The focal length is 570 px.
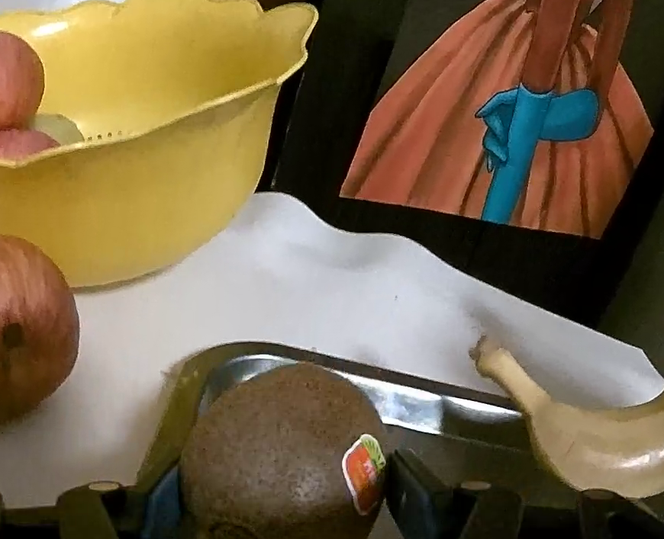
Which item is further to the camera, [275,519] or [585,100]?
[585,100]

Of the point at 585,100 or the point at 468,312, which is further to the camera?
the point at 585,100

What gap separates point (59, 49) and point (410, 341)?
0.272 m

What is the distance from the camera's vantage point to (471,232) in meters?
0.855

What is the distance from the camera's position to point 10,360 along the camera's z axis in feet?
0.504

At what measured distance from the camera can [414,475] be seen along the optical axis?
0.118 m

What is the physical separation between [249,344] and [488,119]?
2.026ft

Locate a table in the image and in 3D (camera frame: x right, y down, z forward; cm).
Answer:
[359,283], at (1.6, 0.8, 34.4)

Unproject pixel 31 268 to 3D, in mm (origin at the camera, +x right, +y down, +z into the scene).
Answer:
(-96, -2, 163)

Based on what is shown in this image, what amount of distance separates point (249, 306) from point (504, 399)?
0.442 ft

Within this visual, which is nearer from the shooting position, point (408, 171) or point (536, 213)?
point (408, 171)

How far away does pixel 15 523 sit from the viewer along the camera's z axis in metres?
0.079

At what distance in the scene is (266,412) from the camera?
124 millimetres

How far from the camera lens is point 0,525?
0.244ft

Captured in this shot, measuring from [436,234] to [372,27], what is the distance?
1.094ft

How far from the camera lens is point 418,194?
0.773 metres

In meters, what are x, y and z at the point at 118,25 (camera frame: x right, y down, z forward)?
(-0.128, -0.154, 0.310)

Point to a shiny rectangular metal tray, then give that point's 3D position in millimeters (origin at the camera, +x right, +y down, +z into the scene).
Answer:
(437, 405), at (47, 59, 241)

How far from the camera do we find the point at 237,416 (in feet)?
0.407

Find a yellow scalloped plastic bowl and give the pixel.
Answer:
[101,207]
